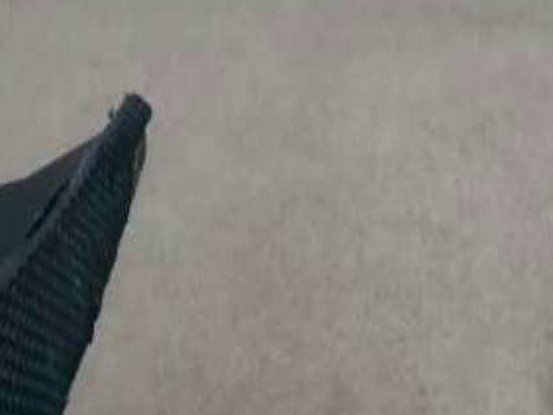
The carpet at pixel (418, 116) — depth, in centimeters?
92.4 cm
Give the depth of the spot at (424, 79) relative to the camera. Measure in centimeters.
98.7 cm
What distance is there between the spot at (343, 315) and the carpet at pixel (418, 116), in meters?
0.322 m
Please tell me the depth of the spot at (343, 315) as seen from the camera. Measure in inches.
27.5 in
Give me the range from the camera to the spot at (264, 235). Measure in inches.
31.5 in
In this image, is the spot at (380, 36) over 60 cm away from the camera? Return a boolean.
true
